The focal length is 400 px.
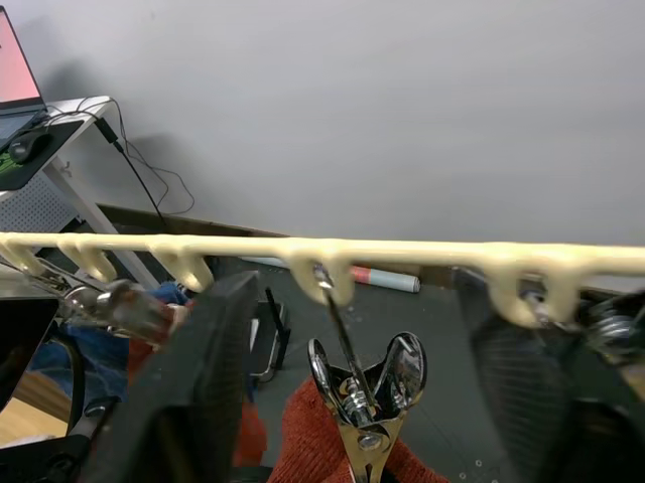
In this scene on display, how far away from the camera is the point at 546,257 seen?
7.5cm

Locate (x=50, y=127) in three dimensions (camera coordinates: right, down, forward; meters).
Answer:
(-0.667, -0.277, 0.945)

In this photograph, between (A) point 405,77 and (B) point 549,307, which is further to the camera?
(A) point 405,77

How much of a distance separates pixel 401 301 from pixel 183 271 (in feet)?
3.331

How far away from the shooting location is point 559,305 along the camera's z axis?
0.075 metres

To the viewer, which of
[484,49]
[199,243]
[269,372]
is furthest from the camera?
[269,372]

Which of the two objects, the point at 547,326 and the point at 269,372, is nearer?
the point at 547,326

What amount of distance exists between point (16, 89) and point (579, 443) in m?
1.327

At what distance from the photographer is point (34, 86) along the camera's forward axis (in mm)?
987

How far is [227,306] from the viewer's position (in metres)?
0.085

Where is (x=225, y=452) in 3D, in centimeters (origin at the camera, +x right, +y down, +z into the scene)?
(-2.0, 4.4, 8.0)

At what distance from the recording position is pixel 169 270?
109 millimetres

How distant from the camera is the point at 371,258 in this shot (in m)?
0.085

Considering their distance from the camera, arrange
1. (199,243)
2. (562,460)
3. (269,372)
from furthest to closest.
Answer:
1. (269,372)
2. (199,243)
3. (562,460)

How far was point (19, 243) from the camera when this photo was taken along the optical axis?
0.125 meters

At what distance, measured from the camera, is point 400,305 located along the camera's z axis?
1069 millimetres

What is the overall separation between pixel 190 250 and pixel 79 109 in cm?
110.9

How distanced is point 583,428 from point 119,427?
78 millimetres

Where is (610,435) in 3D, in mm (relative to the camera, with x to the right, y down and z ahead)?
(47, 32, 64)

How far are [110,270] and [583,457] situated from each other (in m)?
0.129

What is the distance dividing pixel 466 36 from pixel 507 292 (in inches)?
29.51

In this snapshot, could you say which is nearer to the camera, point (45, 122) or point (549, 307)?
point (549, 307)

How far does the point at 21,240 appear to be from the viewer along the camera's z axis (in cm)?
12.5
